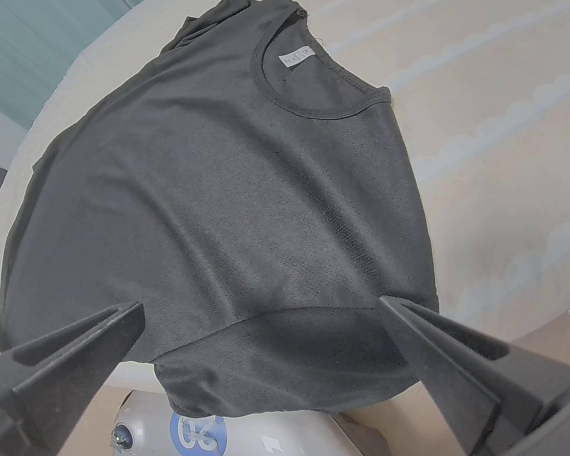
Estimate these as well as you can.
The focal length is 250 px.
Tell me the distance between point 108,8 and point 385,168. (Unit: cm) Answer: 189.9
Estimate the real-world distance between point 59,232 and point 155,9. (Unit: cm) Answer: 79.0
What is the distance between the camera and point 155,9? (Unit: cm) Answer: 56.3
